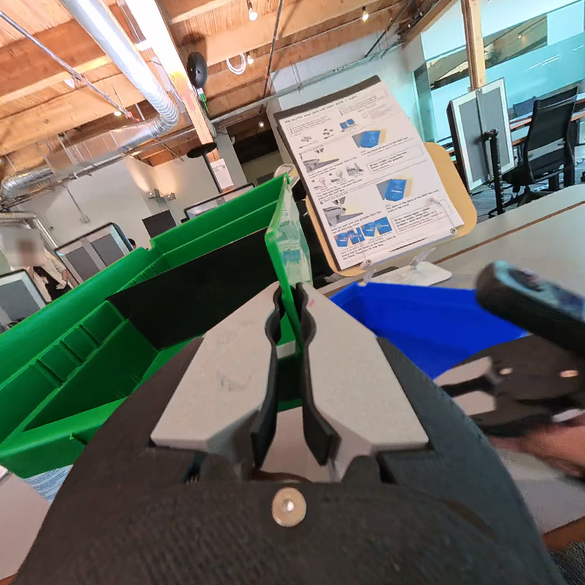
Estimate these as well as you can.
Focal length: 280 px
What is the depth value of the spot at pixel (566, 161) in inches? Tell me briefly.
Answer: About 111.2 inches from the camera.
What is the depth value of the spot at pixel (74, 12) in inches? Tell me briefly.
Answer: About 84.5 inches from the camera.
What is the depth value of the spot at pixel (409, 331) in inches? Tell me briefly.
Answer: About 19.9 inches from the camera.
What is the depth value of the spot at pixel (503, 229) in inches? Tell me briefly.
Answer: About 33.3 inches from the camera.
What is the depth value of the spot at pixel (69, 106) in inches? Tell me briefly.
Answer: About 173.6 inches from the camera.
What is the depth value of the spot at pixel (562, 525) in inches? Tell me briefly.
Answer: About 8.7 inches from the camera.
